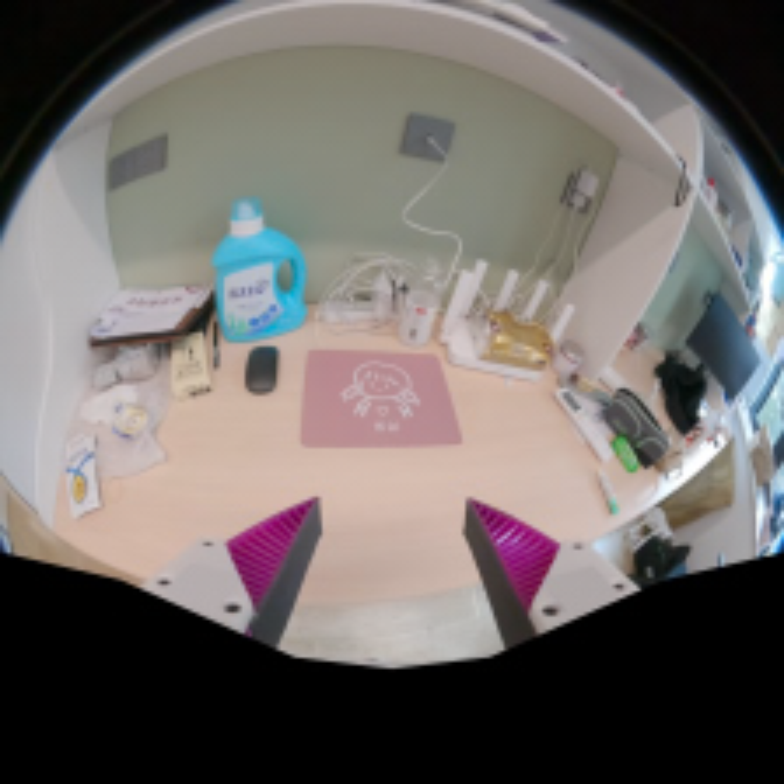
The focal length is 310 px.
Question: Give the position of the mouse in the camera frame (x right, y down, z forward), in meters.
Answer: [-0.224, -0.037, 0.487]

